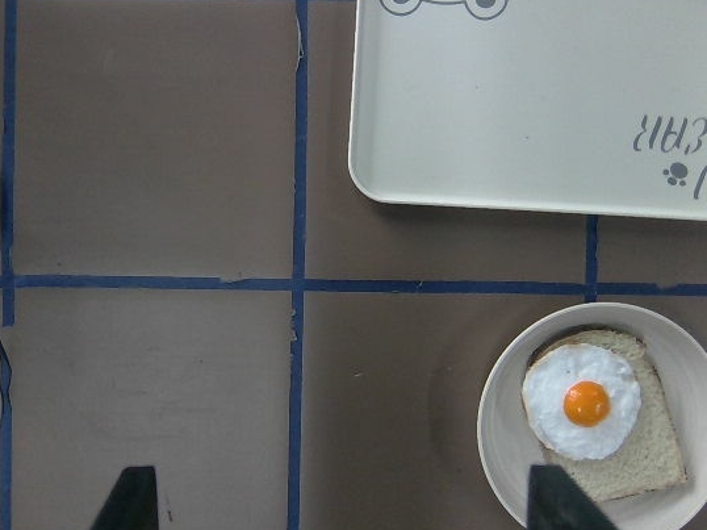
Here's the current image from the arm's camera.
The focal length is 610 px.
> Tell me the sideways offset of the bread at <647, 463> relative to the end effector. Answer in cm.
26.8cm right or so.
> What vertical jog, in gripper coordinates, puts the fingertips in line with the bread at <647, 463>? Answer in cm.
The gripper should go 13.7cm down.
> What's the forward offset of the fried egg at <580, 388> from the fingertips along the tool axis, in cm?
Close to 30.7cm.
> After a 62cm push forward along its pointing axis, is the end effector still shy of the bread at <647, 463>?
No
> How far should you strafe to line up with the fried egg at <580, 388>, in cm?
Roughly 21.0cm right for the fried egg at <580, 388>.
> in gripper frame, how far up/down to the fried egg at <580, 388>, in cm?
Shift 7.5cm down.
